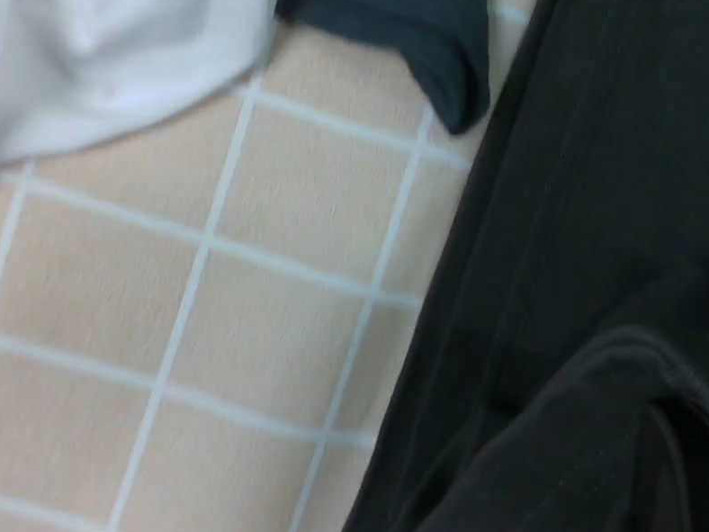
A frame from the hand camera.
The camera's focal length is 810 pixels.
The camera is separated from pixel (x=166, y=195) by 8.8 inches.
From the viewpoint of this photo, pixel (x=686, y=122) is 9.1 inches away.
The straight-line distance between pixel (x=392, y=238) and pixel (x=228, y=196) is 1.8 inches.
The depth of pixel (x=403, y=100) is 8.8 inches.
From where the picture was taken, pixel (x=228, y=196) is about 8.8 inches away.
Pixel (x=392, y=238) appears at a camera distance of 8.9 inches.
